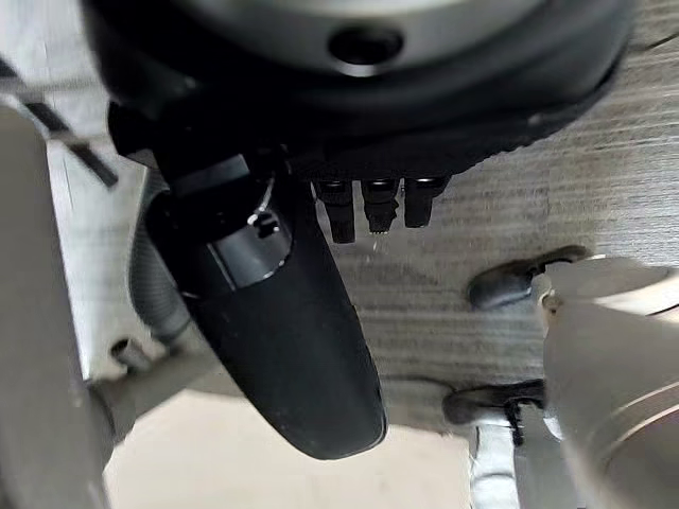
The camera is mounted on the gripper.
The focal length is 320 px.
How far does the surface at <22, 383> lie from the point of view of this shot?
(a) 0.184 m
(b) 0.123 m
(a) 0.184 m
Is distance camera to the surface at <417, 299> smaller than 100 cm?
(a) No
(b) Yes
(b) Yes
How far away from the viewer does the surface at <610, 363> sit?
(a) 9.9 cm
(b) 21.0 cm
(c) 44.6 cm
(b) 21.0 cm
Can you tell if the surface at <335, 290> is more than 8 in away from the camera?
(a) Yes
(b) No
(b) No
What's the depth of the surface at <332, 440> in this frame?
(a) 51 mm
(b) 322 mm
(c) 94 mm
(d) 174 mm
(c) 94 mm
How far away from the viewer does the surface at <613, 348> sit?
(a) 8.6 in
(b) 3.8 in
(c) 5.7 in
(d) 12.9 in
(a) 8.6 in
